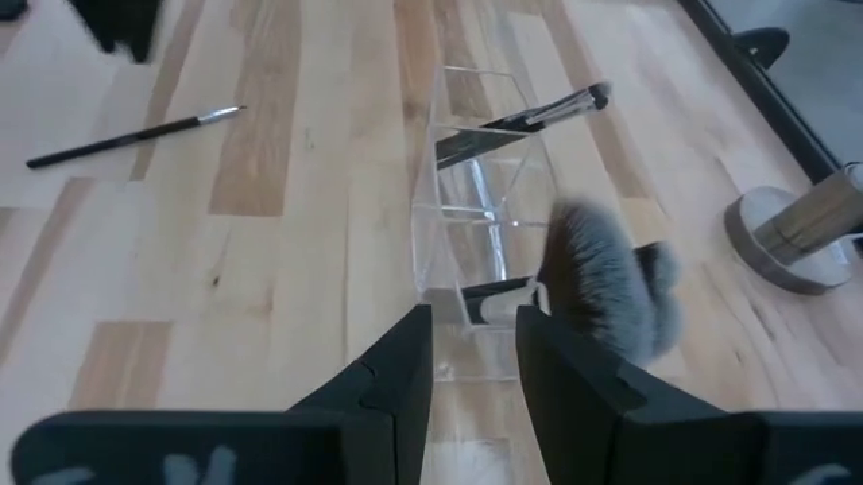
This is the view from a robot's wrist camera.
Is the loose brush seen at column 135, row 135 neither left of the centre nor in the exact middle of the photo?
no
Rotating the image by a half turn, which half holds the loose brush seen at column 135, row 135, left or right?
right
